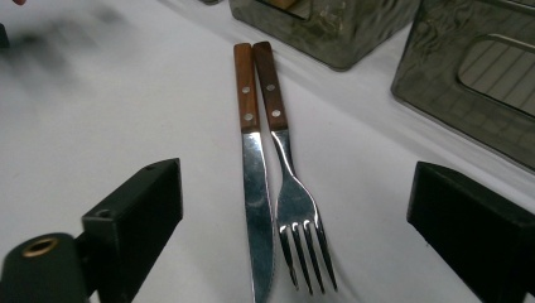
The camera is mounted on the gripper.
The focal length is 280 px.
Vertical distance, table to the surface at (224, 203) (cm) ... 0
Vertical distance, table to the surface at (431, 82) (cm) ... 3
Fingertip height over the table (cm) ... 5
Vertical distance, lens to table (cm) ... 15
